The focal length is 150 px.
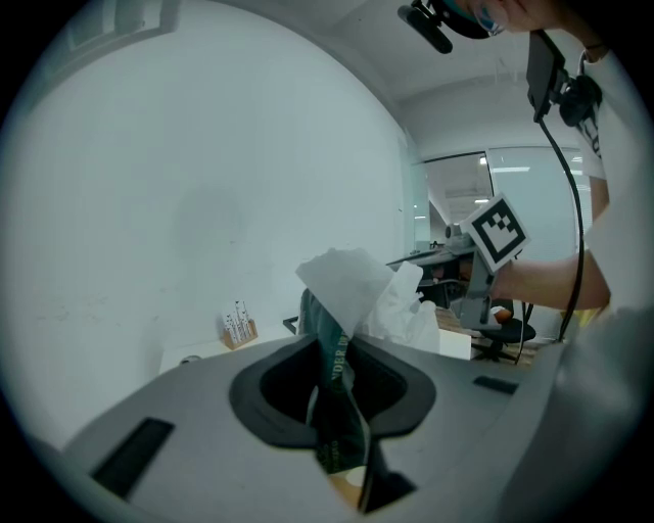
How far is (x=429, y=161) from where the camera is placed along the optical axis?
178.6 cm

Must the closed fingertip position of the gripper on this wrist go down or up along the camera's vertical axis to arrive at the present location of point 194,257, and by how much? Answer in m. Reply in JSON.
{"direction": "up", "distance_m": 0.060}

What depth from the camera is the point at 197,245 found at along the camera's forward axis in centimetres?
34.1

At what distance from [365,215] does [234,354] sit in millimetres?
910

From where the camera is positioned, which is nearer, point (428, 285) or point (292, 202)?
point (428, 285)

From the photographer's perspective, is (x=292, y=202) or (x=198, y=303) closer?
(x=198, y=303)

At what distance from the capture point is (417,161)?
1.68 m

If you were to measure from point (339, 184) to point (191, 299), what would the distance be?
2.462 ft

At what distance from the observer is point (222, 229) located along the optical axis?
38.5 cm

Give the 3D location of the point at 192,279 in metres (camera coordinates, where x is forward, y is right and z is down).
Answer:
(0.333, -0.368, 0.052)

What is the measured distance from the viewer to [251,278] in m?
0.46

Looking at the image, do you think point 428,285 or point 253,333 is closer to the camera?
point 428,285

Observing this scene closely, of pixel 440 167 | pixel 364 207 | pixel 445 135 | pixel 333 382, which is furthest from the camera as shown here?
pixel 440 167

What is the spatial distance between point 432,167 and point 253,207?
264.2cm

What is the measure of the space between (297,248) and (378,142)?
1092 millimetres

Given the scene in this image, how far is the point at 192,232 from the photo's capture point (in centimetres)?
32.8

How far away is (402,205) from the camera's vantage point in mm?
1302

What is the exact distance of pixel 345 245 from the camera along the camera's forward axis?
0.77 meters

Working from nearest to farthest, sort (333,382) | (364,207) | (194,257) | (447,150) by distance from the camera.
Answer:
(333,382)
(194,257)
(364,207)
(447,150)

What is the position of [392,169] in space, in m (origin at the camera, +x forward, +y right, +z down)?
(1.167, 0.556, -0.796)

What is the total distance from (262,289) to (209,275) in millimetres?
169

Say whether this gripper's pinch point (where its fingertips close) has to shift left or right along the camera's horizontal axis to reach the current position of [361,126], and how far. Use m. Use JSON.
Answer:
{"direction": "right", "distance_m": 0.209}

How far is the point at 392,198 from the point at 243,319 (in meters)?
1.27

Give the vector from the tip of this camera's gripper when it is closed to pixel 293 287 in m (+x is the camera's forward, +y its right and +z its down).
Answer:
(0.461, -0.141, 0.051)

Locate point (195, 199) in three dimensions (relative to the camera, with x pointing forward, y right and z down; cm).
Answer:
(32.4, -36.1, -16.5)

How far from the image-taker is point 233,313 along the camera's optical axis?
395 millimetres

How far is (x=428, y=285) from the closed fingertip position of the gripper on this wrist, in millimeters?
140
